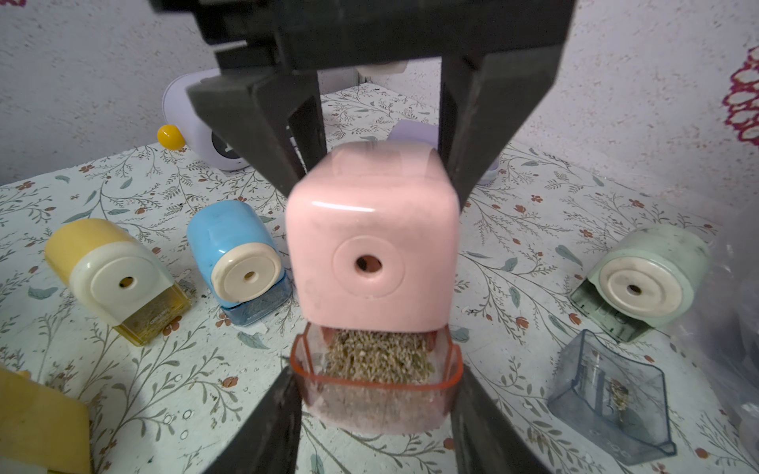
the pale green sharpener located at (x=639, y=287) left/right of gripper: right
remaining stroke from the jaw tips to the pale green sharpener located at (x=639, y=287) (cm): 10.3
